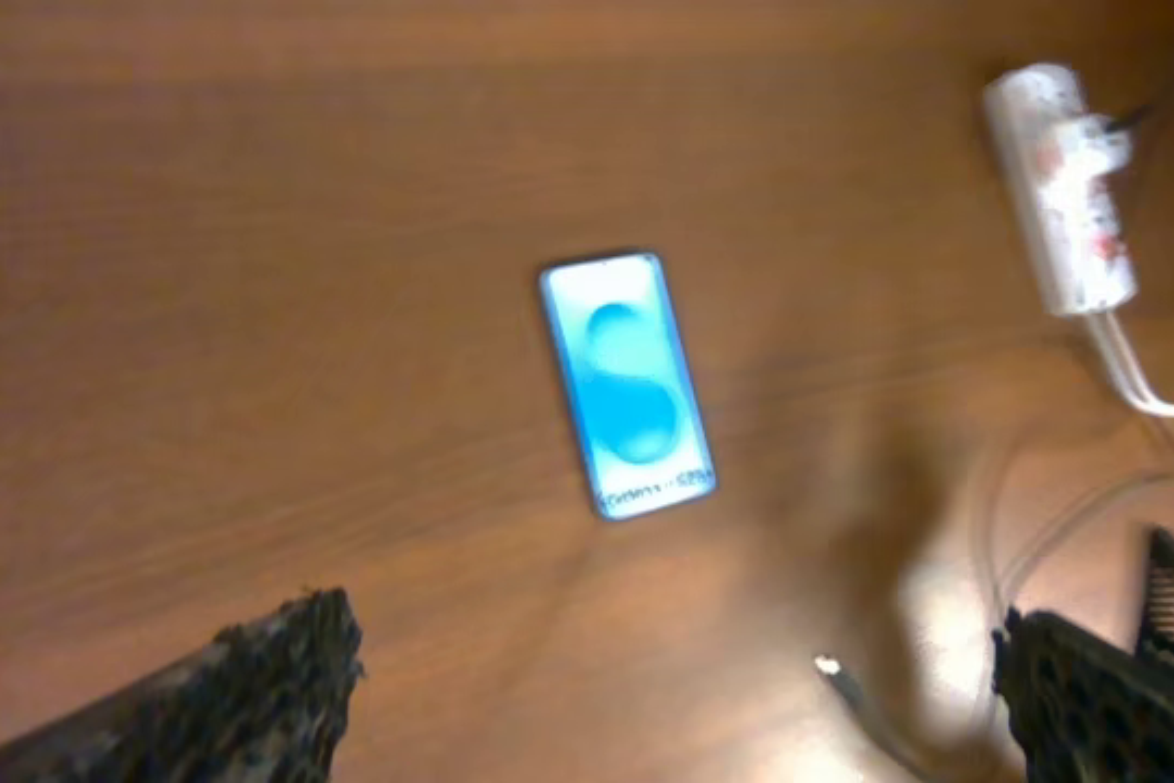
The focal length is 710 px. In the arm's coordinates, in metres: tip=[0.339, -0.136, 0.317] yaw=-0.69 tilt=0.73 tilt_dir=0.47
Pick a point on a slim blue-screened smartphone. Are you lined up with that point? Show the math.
Slim blue-screened smartphone: pixel (638, 423)
Going straight down, the gripper lands at: (487, 557)
Gap right in the image ≈ 0.086 m
Gap up in the image ≈ 0.083 m
Image right, in the arm's axes = (cos(yaw), sin(yaw)) = (cos(-0.69), sin(-0.69)) = (0.771, -0.637)
Image up, in the arm's axes = (-sin(yaw), cos(yaw)) = (0.637, 0.771)
Move = gap right × image right + gap up × image up = 0.086 × (0.771, -0.637) + 0.083 × (0.637, 0.771) = (0.119, 0.009) m
Target = tip + move = (0.339, -0.136) + (0.119, 0.009) = (0.458, -0.127) m
Distance to move = √(0.119² + 0.009²) = 0.119 m
Lined up (within 0.02 m)? 0.119 ≥ 0.02, so no
